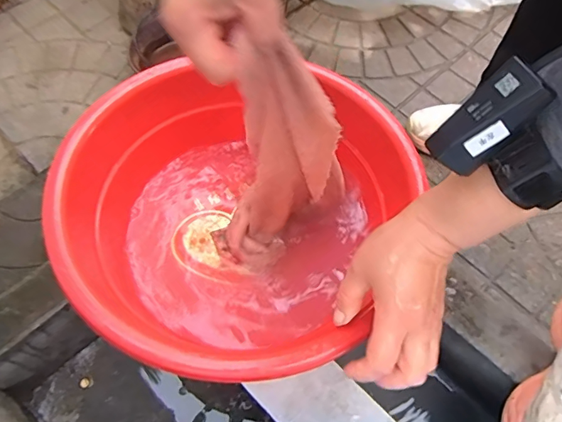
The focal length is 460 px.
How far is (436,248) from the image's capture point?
0.325 meters

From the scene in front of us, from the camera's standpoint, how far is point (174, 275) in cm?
49.6

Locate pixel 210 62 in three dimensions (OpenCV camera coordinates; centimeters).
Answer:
(-4.4, -9.1, 28.4)

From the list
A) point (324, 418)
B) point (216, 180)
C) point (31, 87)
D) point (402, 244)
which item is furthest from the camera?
point (31, 87)

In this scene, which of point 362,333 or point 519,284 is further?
point 519,284

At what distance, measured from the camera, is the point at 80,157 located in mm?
445

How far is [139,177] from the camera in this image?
0.527m

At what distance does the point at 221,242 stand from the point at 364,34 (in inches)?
24.97

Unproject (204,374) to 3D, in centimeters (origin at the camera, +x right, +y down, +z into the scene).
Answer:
(-5.7, 12.1, 34.3)

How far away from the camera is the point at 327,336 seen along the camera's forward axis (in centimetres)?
36.2

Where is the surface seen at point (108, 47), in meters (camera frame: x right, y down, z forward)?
(-0.335, -0.317, 0.900)

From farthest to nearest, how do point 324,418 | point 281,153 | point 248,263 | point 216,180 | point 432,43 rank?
point 432,43 → point 216,180 → point 248,263 → point 324,418 → point 281,153

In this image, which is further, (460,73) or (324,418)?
(460,73)

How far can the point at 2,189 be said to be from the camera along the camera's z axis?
0.754m

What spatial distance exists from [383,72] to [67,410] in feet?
2.535

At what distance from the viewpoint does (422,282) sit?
0.323 meters

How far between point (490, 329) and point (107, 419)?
0.459 m

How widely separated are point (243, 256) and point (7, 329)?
0.256 meters

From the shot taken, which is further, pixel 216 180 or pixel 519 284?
pixel 519 284

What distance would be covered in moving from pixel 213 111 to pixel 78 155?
0.173m

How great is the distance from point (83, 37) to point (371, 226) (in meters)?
0.735

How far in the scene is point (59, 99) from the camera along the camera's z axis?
0.834m

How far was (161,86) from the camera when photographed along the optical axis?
19.53 inches
